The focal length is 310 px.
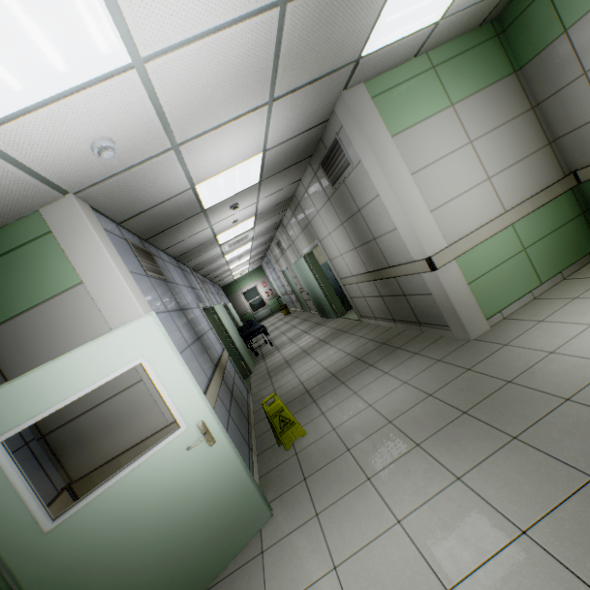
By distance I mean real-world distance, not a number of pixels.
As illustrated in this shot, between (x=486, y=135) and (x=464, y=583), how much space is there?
4.44m

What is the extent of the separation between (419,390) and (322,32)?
341 cm

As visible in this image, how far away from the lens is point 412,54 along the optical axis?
3.65 metres

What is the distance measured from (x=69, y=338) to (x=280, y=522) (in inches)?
94.0

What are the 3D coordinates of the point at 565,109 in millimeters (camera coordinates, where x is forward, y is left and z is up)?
(3818, -3253, 2223)

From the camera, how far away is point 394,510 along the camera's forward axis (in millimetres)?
2132

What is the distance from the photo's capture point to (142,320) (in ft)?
8.16

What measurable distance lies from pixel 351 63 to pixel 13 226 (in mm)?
3453

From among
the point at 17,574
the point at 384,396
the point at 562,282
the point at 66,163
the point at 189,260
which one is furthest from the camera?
the point at 189,260

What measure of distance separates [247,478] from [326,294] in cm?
659

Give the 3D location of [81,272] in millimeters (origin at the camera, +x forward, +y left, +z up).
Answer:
(2646, 1837, 188)

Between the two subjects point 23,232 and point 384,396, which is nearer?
point 23,232

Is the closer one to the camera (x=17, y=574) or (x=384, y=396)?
(x=17, y=574)

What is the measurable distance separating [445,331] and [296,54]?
3.59 meters

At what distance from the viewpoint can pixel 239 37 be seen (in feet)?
6.77

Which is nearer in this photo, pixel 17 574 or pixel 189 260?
pixel 17 574

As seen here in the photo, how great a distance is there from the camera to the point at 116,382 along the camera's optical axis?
106 inches

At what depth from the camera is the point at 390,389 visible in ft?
12.1

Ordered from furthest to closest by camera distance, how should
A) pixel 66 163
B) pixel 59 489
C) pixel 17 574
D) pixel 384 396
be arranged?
pixel 384 396
pixel 59 489
pixel 66 163
pixel 17 574

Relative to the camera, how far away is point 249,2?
186 cm

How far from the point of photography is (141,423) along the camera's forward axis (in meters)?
2.72

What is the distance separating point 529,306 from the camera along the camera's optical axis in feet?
12.6

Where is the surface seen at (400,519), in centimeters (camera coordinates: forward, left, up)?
(204, -70, -149)
